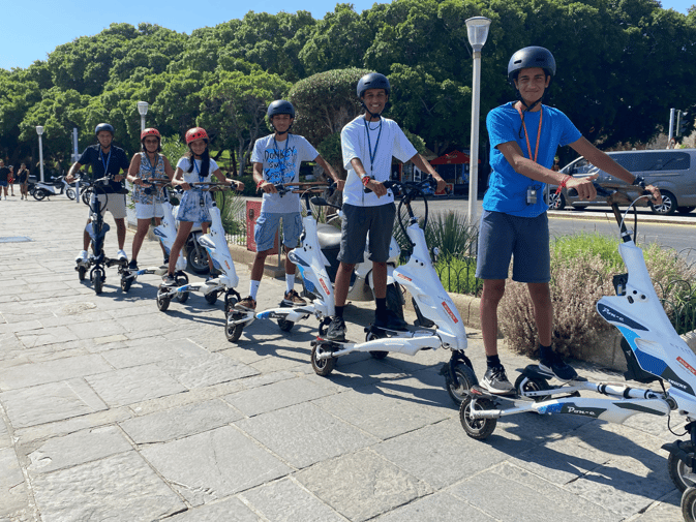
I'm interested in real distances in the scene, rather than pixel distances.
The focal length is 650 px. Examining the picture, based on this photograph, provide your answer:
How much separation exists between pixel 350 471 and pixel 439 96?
30.2 metres

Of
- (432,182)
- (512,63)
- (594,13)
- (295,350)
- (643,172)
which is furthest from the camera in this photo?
(594,13)

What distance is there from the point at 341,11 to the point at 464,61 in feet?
23.3

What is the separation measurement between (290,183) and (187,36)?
220 ft

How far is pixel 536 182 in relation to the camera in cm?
348

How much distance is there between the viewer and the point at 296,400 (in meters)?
4.06

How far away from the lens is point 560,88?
109ft

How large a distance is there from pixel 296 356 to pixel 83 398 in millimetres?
1567

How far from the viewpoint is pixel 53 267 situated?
956 centimetres

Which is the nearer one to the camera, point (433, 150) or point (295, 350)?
point (295, 350)

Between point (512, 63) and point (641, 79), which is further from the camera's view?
point (641, 79)

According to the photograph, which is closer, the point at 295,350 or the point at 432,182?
the point at 432,182

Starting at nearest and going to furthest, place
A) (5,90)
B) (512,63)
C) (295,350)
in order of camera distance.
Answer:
(512,63) < (295,350) < (5,90)

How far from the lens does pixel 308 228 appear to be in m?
4.95

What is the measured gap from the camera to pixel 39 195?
3075 cm

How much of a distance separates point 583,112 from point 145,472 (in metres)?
35.7

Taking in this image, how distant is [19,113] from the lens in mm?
59047

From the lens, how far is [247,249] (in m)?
9.32

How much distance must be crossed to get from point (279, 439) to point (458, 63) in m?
32.2

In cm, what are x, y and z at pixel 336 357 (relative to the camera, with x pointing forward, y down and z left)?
(448, 66, 8)

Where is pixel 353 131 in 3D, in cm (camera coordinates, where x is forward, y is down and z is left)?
(446, -88, -4)

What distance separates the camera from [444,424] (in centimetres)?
368

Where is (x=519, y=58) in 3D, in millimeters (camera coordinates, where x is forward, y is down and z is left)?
(3382, -1053, -892)
